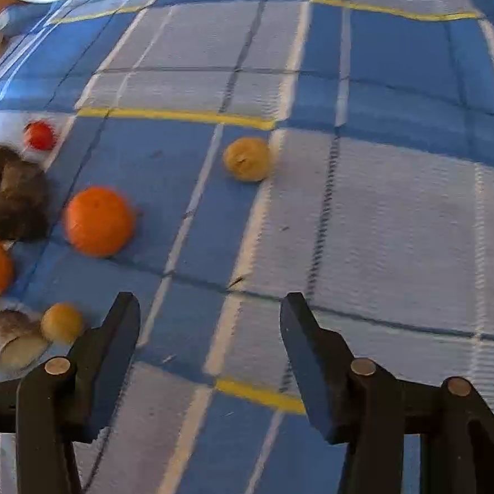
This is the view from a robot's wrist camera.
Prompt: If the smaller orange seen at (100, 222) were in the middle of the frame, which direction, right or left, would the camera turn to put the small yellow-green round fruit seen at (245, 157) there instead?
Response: right

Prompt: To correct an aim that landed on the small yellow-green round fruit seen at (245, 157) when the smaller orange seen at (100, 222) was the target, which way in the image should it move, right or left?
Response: left

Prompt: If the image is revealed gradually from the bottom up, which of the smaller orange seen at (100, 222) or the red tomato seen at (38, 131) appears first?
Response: the smaller orange

